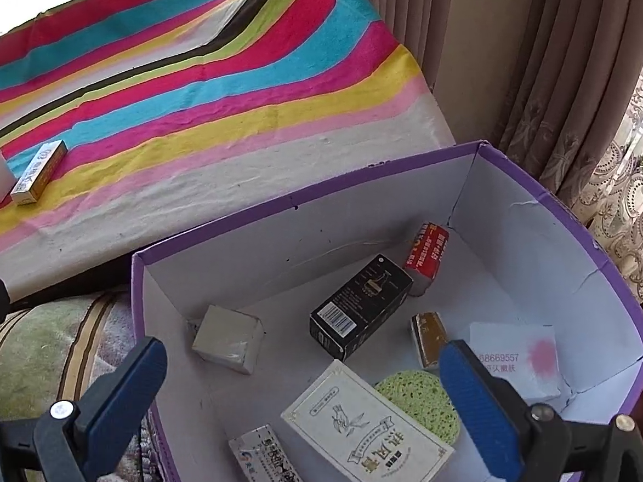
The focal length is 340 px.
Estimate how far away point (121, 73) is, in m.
0.414
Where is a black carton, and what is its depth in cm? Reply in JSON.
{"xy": [348, 317], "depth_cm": 24.4}
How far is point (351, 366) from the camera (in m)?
0.252
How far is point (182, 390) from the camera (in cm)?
18.6
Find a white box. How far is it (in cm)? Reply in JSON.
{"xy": [519, 260], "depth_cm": 26.7}
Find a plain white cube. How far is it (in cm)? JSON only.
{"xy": [230, 337], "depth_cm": 24.0}
